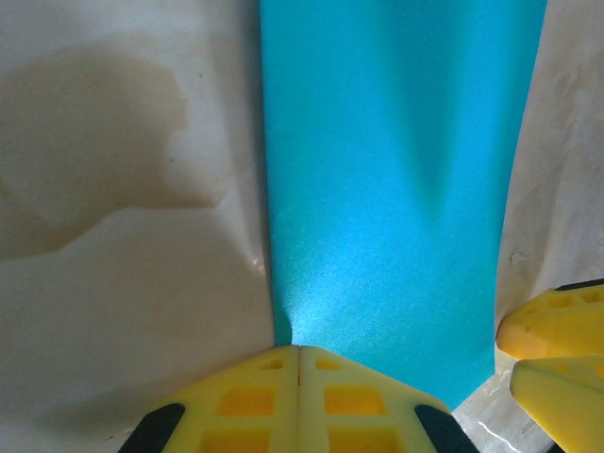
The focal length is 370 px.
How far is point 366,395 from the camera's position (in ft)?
0.236

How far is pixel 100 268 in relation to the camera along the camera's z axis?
61 millimetres

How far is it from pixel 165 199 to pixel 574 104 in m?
0.155

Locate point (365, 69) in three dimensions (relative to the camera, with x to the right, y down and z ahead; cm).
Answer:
(1.5, -3.4, 7.8)

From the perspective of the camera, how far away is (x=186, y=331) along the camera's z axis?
2.91 inches

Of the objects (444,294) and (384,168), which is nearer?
(384,168)

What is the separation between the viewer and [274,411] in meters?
0.063

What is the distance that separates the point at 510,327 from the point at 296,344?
0.119 meters

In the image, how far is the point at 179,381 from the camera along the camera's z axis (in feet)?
0.252

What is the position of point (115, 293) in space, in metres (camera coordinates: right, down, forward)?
(-0.031, 0.011, 0.064)

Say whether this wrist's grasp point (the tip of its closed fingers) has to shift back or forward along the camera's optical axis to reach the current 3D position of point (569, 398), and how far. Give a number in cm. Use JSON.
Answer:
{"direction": "forward", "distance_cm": 2.3}

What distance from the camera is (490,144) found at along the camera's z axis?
114mm

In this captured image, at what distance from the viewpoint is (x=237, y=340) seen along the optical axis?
8.2 cm

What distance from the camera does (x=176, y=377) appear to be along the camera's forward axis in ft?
0.249

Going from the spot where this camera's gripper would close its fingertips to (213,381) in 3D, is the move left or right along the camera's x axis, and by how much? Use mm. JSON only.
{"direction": "left", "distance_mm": 17}

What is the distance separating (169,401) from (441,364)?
10.8 cm

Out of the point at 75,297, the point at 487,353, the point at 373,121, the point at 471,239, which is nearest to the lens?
the point at 75,297

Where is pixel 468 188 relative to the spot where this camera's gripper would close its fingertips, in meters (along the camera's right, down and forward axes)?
(0.053, -0.047, 0.020)

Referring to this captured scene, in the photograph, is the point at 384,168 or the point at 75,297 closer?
the point at 75,297

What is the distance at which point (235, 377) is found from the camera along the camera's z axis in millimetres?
75

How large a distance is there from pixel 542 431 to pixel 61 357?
328 millimetres

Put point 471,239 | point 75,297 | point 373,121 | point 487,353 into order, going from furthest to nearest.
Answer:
point 487,353
point 471,239
point 373,121
point 75,297

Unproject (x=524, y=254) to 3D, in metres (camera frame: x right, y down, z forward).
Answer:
(0.097, 0.010, 0.156)

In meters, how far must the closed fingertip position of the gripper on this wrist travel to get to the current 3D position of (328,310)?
0.016

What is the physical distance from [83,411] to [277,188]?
5.5 centimetres

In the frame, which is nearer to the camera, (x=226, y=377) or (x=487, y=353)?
(x=226, y=377)

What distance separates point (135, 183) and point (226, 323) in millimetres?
35
